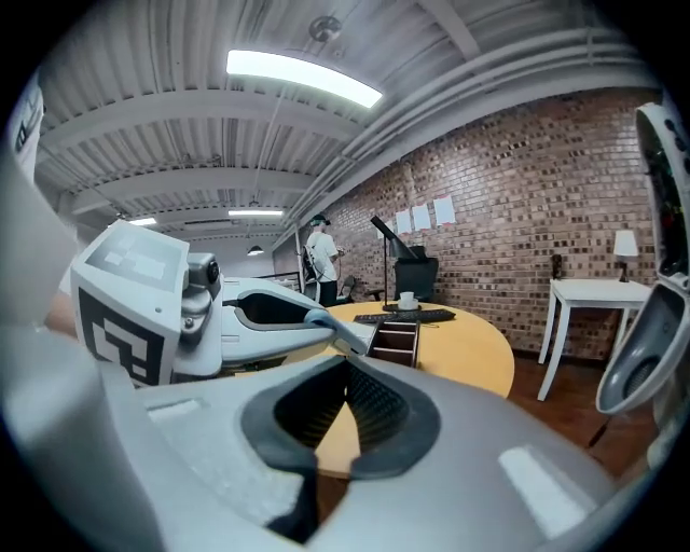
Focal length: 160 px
Q: I want to know how far point 244,232 is from the camera. I need it in metres.
A: roughly 4.69m
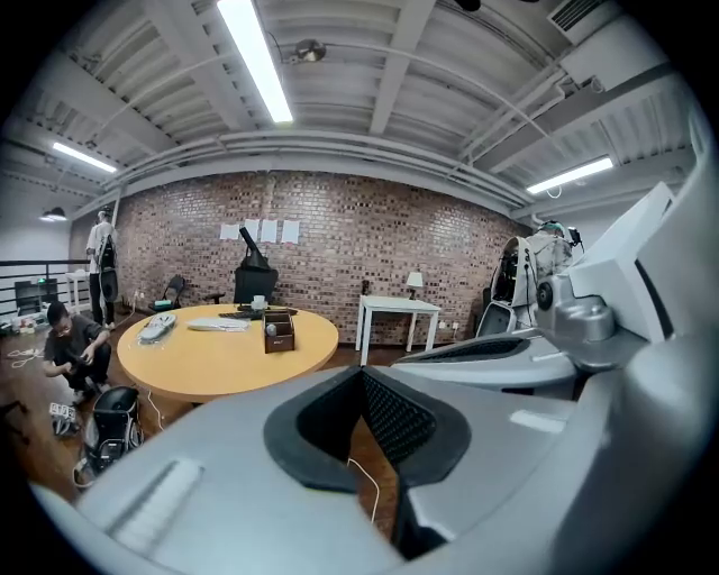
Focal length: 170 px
Q: I want to know how far point 363,208 is from the camera. I need it in metres.
A: roughly 2.17m
